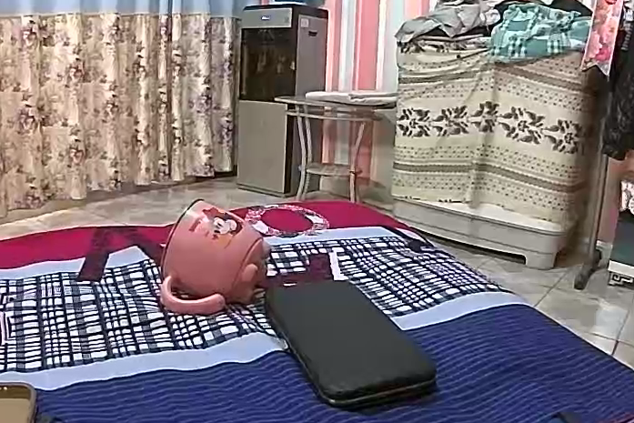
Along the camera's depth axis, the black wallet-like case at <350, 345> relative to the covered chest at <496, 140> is closer.
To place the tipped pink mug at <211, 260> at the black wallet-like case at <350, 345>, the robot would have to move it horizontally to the right in the image.
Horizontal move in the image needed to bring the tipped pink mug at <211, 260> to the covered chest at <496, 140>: right.
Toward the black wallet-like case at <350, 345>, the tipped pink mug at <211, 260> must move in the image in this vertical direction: down.
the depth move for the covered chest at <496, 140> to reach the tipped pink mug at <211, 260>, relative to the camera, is closer
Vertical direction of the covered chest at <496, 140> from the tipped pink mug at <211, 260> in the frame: up
